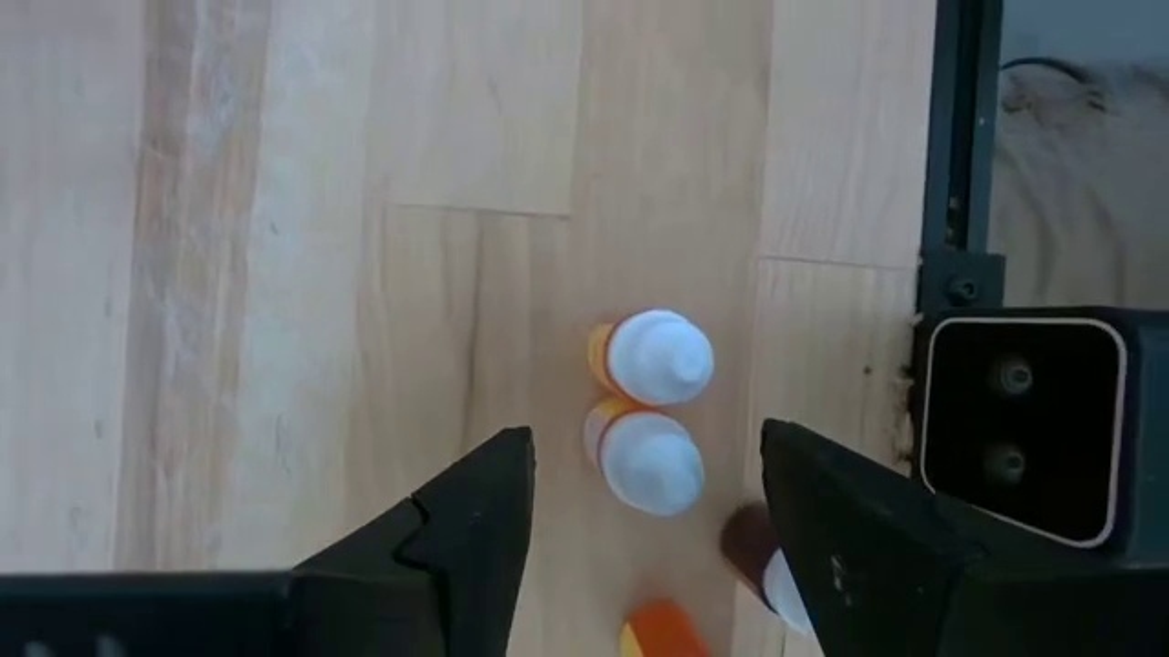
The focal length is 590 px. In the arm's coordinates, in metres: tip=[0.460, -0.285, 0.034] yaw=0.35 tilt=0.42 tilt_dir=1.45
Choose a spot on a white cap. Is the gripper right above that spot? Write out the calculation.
White cap: pixel (651, 458)
Going straight down, the gripper lands at: (643, 437)
Gap right in the picture ≈ -0.001 m
Gap up in the picture ≈ -0.002 m
Picture right, in the arm's axes = (cos(yaw), sin(yaw)) = (cos(0.35), sin(0.35)) = (0.939, 0.343)
Picture up, in the arm's axes = (-sin(yaw), cos(yaw)) = (-0.343, 0.939)
Move = gap right × picture right + gap up × picture up = -0.001 × (0.939, 0.343) + (-0.002) × (-0.343, 0.939) = (0.000, -0.002) m
New position = tip + move = (0.460, -0.285) + (0.000, -0.002) = (0.460, -0.287) m
Length of the move = √(0.000² + (-0.002)²) = 0.002 m
Lined up (within 0.02 m)? 0.002 < 0.02, so yes
